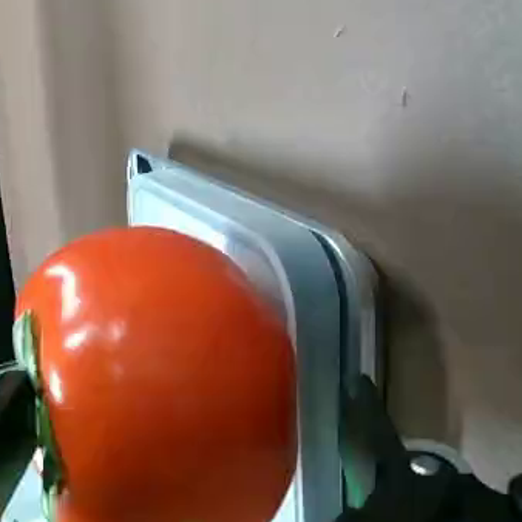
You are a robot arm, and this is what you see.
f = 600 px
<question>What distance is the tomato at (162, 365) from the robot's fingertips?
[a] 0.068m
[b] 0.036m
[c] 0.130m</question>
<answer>[b]</answer>
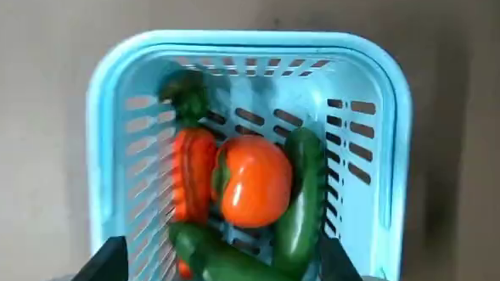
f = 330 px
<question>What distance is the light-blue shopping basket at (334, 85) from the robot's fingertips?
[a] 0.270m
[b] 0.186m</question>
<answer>[b]</answer>
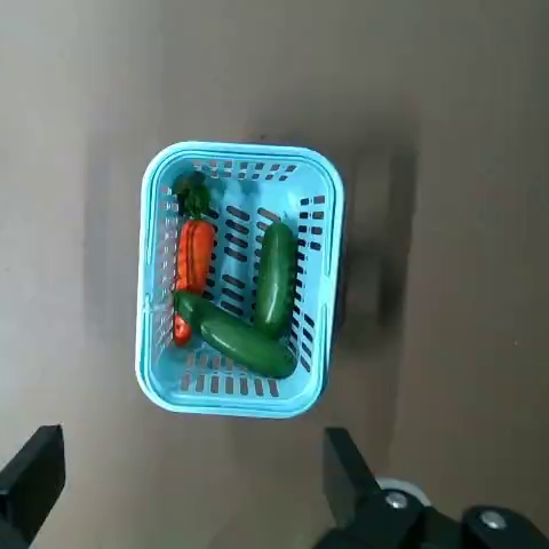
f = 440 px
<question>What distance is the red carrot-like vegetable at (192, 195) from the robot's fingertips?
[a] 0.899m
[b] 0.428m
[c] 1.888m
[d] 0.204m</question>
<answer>[b]</answer>
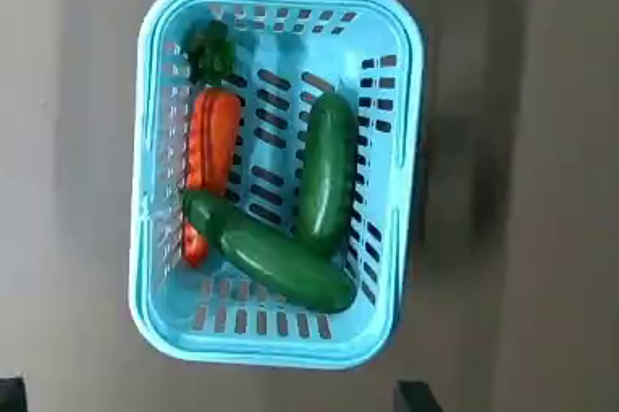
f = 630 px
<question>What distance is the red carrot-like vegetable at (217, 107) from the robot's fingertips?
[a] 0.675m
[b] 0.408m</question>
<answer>[b]</answer>
